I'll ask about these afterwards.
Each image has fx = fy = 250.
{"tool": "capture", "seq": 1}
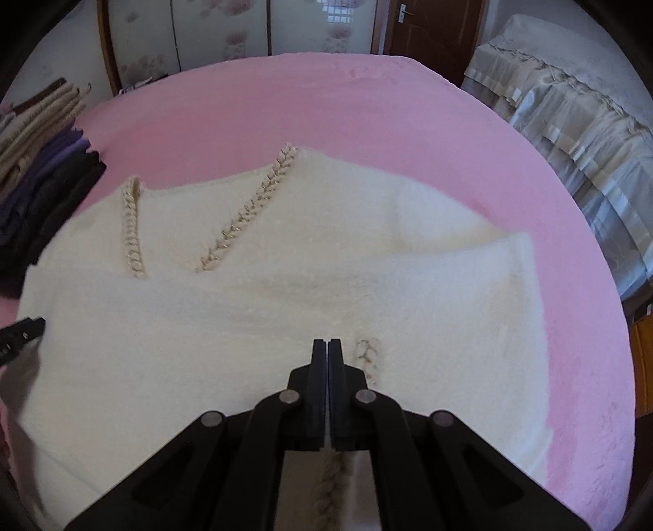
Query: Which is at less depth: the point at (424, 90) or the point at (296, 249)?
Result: The point at (296, 249)
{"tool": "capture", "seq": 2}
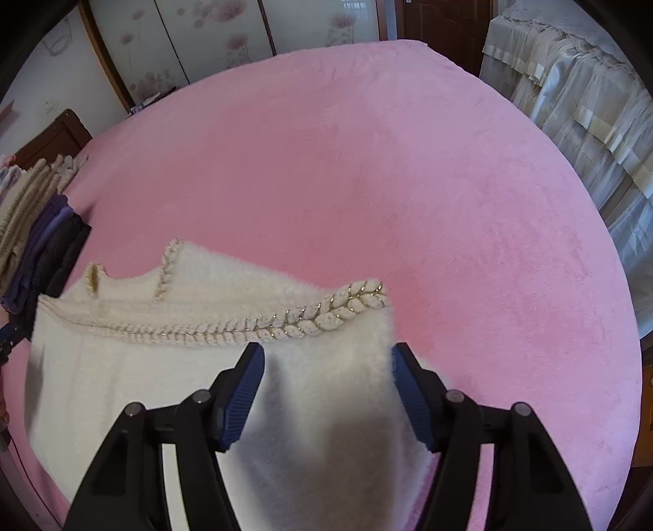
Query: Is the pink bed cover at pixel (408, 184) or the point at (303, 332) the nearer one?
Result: The point at (303, 332)
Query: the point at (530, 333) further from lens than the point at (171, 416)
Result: Yes
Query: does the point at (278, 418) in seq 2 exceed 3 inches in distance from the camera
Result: Yes
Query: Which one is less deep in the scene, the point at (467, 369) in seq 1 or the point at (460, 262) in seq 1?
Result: The point at (467, 369) in seq 1
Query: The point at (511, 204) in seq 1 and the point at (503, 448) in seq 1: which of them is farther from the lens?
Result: The point at (511, 204) in seq 1
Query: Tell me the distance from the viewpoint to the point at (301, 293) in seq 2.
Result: 6.8 inches
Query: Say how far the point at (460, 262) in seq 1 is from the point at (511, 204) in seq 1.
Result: 6.4 inches
